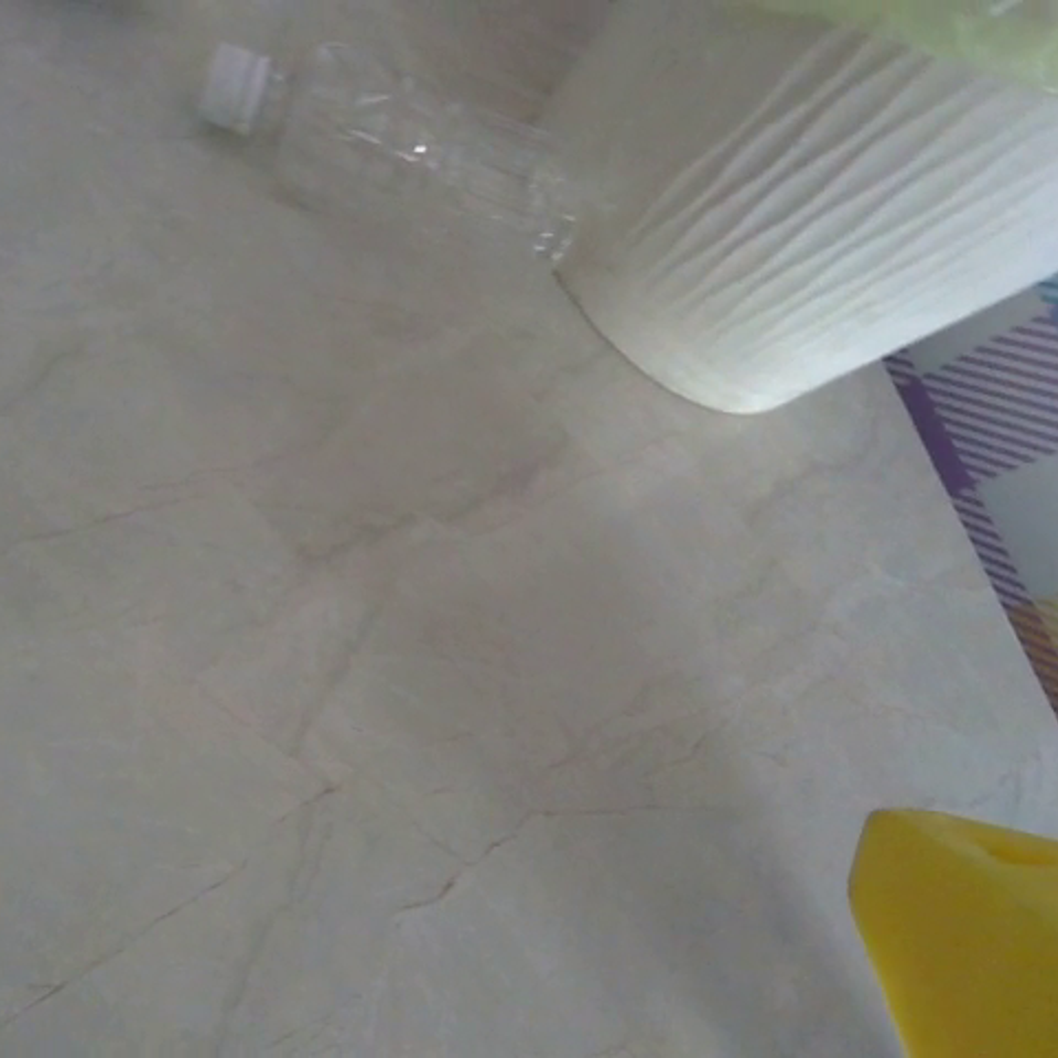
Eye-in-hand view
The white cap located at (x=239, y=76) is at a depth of 334 millimetres.
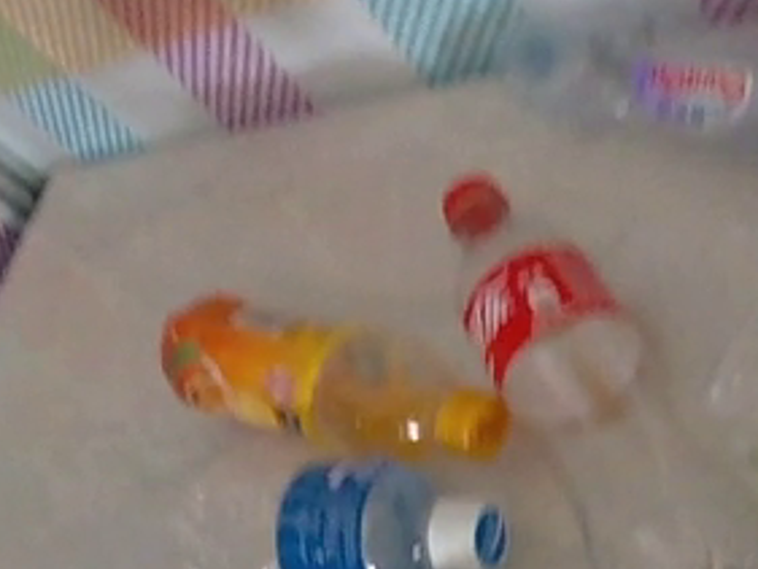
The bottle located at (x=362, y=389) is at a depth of 483 millimetres.
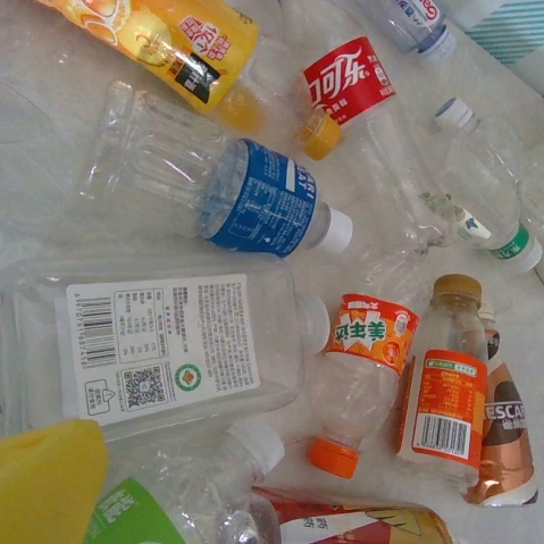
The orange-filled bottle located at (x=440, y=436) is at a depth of 301 millimetres.
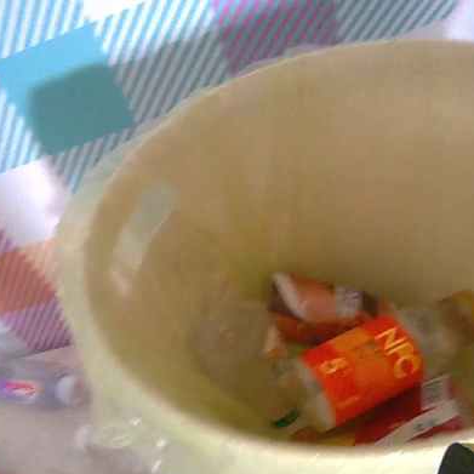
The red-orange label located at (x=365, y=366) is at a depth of 336 millimetres.
